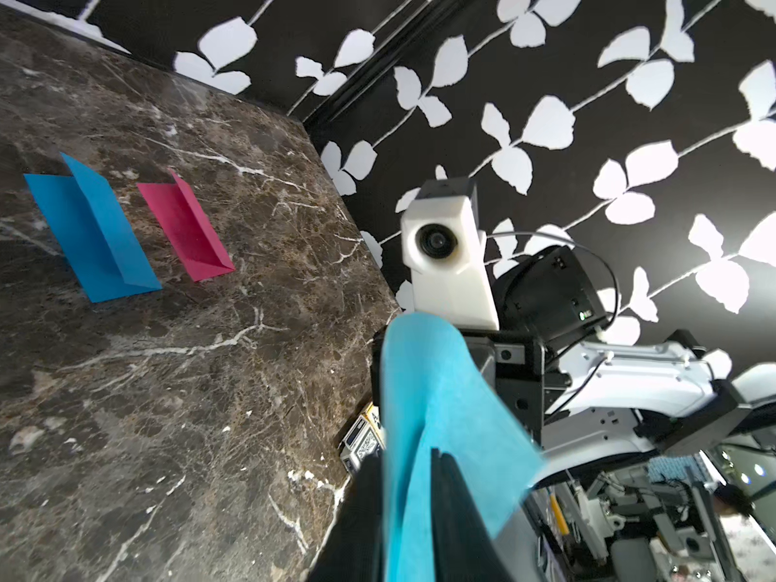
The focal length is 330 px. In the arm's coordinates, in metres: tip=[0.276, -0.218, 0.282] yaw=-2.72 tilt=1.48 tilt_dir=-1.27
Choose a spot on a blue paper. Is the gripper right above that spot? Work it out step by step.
Blue paper: pixel (77, 202)
Where the gripper would land: below the picture
Offset right in the picture ≈ -0.170 m
Offset up in the picture ≈ 0.236 m
Picture right, in the arm's axes = (cos(yaw), sin(yaw)) = (cos(-2.72), sin(-2.72)) = (-0.912, -0.409)
Picture up, in the arm's axes = (-sin(yaw), cos(yaw)) = (0.409, -0.912)
Move = offset right * picture right + offset up * picture up = -0.170 * (-0.912, -0.409) + 0.236 * (0.409, -0.912) = (0.252, -0.146) m
New position = tip + move = (0.276, -0.218) + (0.252, -0.146) = (0.528, -0.364) m
Length of the move = sqrt(0.252^2 + (-0.146)^2) = 0.291 m
Lined up (within 0.02 m)? 0.291 >= 0.02, so no
